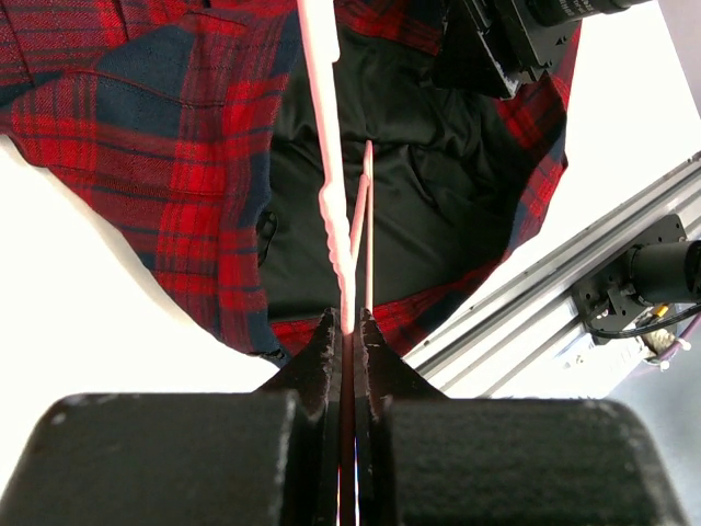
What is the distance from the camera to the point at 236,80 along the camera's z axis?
0.753 ft

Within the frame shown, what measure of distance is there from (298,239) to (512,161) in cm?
20.3

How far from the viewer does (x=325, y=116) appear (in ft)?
0.271

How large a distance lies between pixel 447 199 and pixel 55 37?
0.937ft

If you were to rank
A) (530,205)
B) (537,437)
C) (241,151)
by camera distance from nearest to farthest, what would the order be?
(537,437), (241,151), (530,205)

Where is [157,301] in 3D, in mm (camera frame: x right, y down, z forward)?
(-125, 25, 272)

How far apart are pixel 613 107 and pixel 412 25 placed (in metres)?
0.296

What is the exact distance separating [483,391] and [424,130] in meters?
0.233

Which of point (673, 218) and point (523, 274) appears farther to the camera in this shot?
point (673, 218)

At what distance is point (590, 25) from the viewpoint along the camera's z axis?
483mm

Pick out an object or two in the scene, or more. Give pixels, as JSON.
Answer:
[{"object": "hanger", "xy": [325, 132]}]

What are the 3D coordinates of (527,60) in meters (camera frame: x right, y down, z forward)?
(0.104, -0.119, 0.249)

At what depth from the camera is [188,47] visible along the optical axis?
9.58 inches

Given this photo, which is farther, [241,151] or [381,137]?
[381,137]

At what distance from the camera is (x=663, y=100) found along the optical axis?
0.533 meters

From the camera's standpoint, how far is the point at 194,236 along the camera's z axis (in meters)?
0.245

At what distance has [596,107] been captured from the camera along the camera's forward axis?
1.562 ft

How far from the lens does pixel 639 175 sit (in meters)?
0.502
